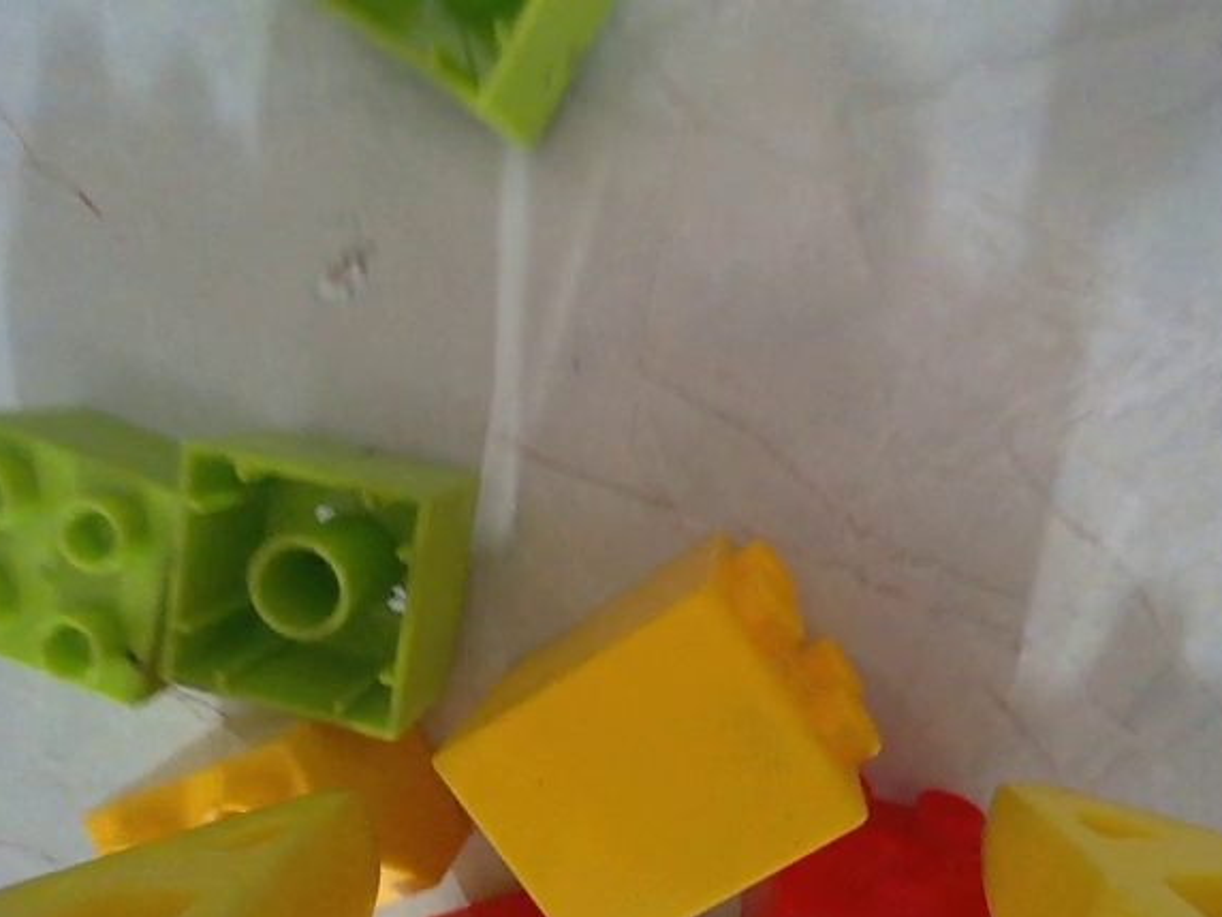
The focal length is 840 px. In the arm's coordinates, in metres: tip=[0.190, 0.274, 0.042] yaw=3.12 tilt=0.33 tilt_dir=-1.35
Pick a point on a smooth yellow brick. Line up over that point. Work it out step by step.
Smooth yellow brick: pixel (669, 753)
Spot straight below the gripper: (676, 832)
Error right in the image ≈ -0.001 m
Error up in the image ≈ 0.009 m
Image right, in the arm's axes = (cos(yaw), sin(yaw)) = (cos(3.12), sin(3.12)) = (-1.000, 0.022)
Image up, in the arm's axes = (-sin(yaw), cos(yaw)) = (-0.022, -1.000)
Move = error right · image right + error up · image up = -0.001 · (-1.000, 0.022) + 0.009 · (-0.022, -1.000) = (0.001, -0.009) m
Target = tip + move = (0.190, 0.274) + (0.001, -0.009) = (0.191, 0.265) m
Distance to move = √(0.001² + (-0.009)²) = 0.009 m
Lined up before moving (within 0.02 m)? 0.009 < 0.02, so yes
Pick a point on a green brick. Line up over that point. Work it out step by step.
Green brick: pixel (82, 482)
Spot straight below the gripper: (676, 832)
Error right in the image ≈ -0.078 m
Error up in the image ≈ 0.037 m
Image right, in the arm's axes = (cos(yaw), sin(yaw)) = (cos(3.12), sin(3.12)) = (-1.000, 0.022)
Image up, in the arm's axes = (-sin(yaw), cos(yaw)) = (-0.022, -1.000)
Move = error right · image right + error up · image up = -0.078 · (-1.000, 0.022) + 0.037 · (-0.022, -1.000) = (0.077, -0.039) m
Target = tip + move = (0.190, 0.274) + (0.077, -0.039) = (0.267, 0.235) m
Distance to move = √(0.077² + (-0.039)²) = 0.086 m
Lined up before moving (within 0.02 m)? 0.086 ≥ 0.02, so no
